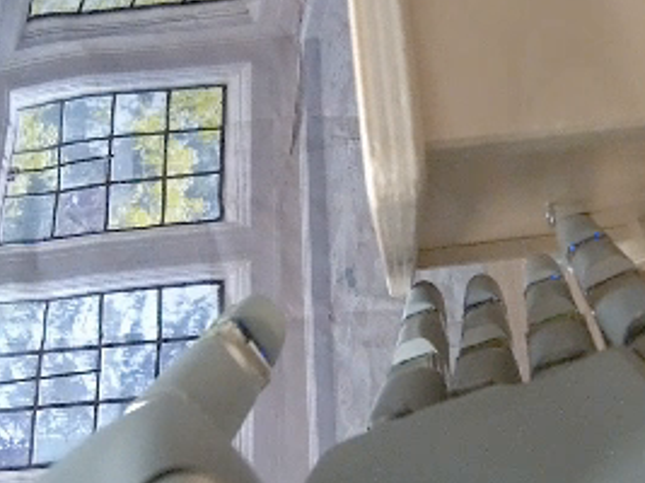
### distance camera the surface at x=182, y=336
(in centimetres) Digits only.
61.6

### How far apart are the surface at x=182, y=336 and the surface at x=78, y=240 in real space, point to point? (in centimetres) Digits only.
17.1

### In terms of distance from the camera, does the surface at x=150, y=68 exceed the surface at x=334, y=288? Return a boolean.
true

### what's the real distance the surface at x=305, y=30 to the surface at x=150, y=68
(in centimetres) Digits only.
20.0

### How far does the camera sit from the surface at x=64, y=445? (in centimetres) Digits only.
61.1

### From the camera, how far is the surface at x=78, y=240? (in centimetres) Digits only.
67.4

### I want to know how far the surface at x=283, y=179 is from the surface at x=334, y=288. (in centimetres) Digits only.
13.6

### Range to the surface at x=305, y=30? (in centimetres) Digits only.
69.9

